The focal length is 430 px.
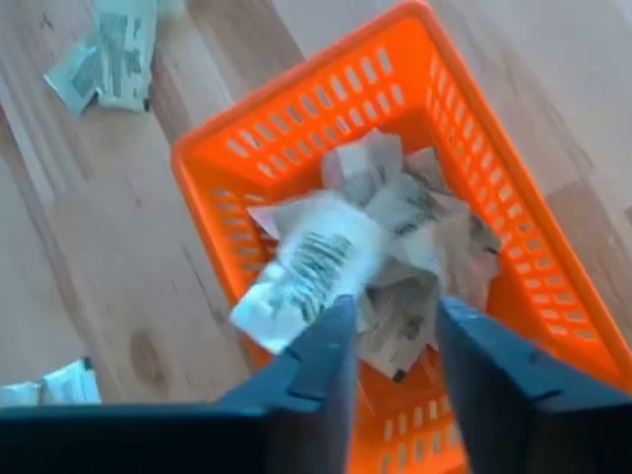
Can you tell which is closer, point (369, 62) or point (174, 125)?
point (369, 62)

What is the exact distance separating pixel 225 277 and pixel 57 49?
0.694 feet

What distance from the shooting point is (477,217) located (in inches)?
7.20

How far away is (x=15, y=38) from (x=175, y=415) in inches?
13.17

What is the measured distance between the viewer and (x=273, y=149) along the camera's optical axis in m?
0.197

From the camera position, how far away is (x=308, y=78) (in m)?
0.166

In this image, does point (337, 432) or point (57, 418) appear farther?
point (337, 432)

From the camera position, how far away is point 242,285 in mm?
166

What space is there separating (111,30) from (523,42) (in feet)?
0.712

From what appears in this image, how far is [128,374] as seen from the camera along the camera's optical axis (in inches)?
9.55

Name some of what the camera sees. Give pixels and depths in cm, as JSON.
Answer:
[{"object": "blurred packet", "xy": [308, 269], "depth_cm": 15.9}]

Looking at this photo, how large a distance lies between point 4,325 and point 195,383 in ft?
0.426

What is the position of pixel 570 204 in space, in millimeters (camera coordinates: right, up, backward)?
(114, 14, -180)

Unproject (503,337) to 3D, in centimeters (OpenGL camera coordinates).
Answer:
(3.5, -1.9, -7.7)

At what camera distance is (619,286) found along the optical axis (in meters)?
0.171

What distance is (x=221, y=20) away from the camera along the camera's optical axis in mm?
243

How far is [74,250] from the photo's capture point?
26.0 cm

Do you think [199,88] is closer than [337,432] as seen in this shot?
No
